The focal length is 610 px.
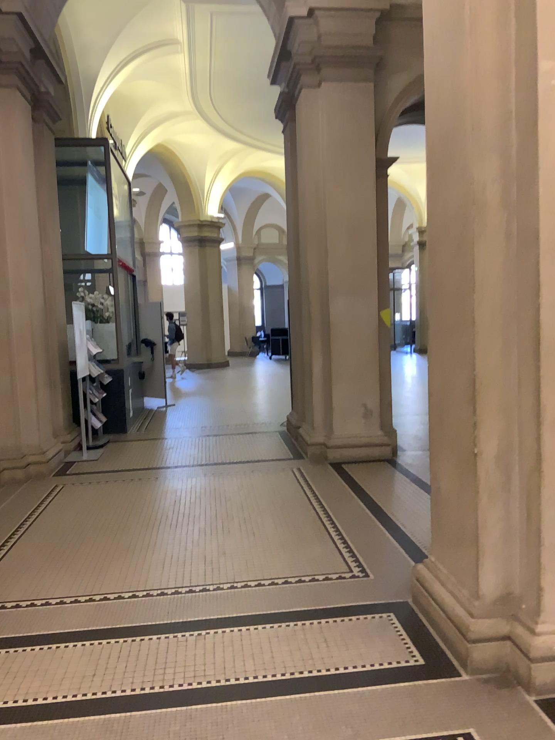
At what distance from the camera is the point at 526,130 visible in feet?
8.11

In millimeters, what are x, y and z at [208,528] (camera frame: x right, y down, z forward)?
(-494, 1211, 4457)

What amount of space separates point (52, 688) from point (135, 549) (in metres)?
1.52

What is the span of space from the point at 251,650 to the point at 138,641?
557mm

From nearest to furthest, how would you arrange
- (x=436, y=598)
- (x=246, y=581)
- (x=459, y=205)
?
(x=459, y=205), (x=436, y=598), (x=246, y=581)

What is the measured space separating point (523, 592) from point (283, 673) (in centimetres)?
109

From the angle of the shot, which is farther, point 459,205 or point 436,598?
point 436,598

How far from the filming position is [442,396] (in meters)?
2.85

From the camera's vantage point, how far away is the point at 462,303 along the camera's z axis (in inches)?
107

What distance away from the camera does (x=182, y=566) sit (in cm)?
380

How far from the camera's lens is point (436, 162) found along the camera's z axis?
2842 millimetres

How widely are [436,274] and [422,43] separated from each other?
3.69 ft

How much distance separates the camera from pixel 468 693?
2.46 m

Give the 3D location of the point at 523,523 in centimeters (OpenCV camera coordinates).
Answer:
(106, 69, 264)

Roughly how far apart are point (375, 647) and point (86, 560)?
2.02 m

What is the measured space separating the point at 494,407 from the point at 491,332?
12.8 inches

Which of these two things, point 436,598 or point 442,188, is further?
point 436,598

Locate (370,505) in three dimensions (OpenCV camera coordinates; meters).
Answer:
(0.73, 1.12, 4.77)

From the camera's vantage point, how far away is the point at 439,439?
2891mm

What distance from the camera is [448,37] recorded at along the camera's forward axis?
274cm

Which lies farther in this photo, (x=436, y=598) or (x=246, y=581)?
(x=246, y=581)

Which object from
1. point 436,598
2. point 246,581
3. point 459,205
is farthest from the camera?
point 246,581

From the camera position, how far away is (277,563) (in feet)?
12.4
